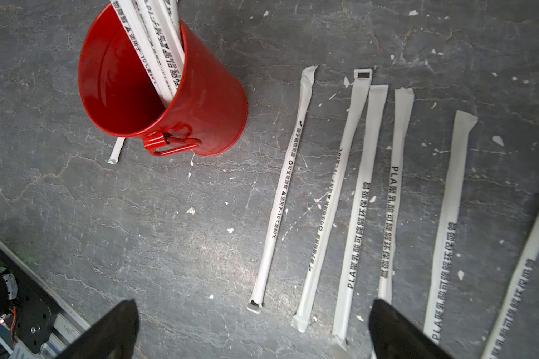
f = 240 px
<question>Sideways and up-down adjustment to point the claw at the red can at pixel (201, 124)? Round it. Say it as you would aloud.</question>
<answer>Left two inches, then up one inch.</answer>
